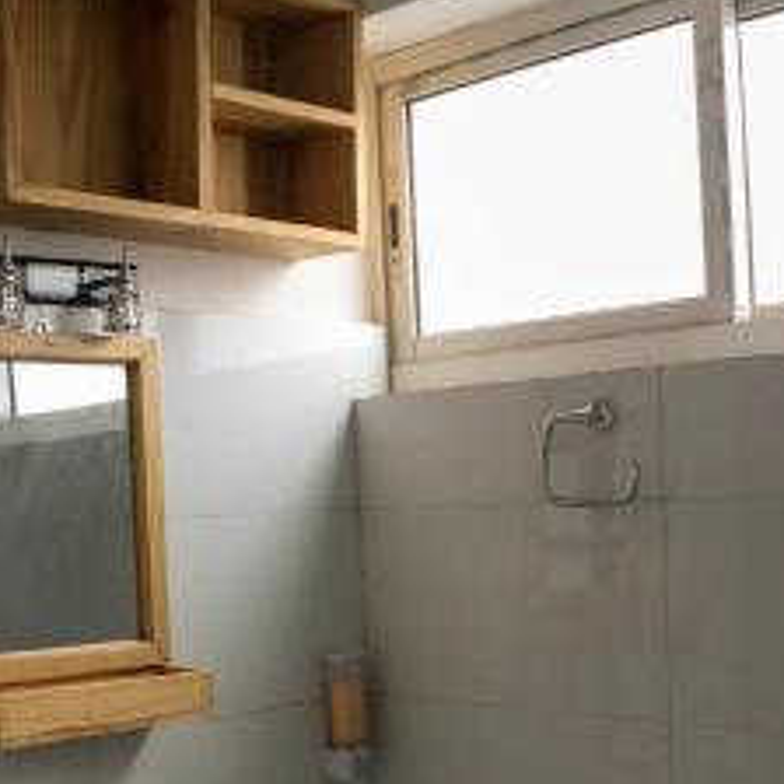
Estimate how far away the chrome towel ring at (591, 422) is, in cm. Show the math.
Opposite edges: (594, 398), (593, 509)
Physical size ≈ 15.9 cm
Apparent size = √((594 - 593)² + (509 - 398)²) = 111 px
Focal length ≈ 1420 px
Depth = focal length · physical size / apparent size = 1420 · 15.9 / 111 = 203.4 cm
